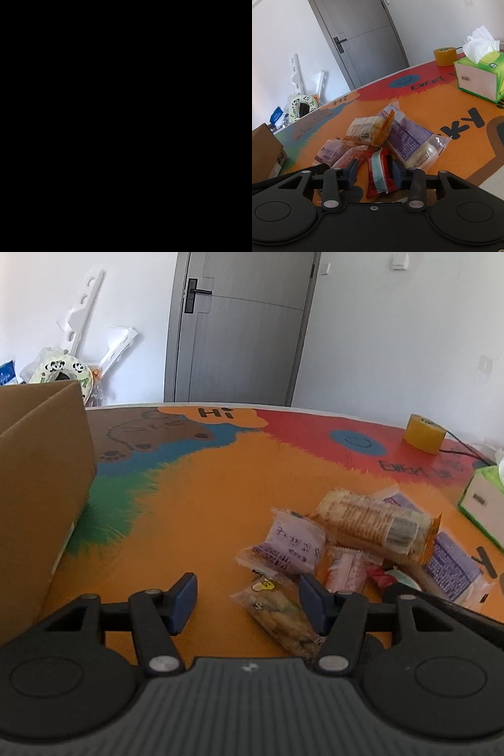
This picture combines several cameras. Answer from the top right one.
- point (411, 225) distance to camera: 4.4 cm
- point (378, 18) distance to camera: 146.6 cm
- point (476, 52) distance to camera: 18.2 cm
- point (469, 226) distance to camera: 3.7 cm
- point (392, 47) distance to camera: 169.9 cm
- point (413, 172) distance to camera: 9.2 cm
- point (338, 49) observed depth: 158.4 cm
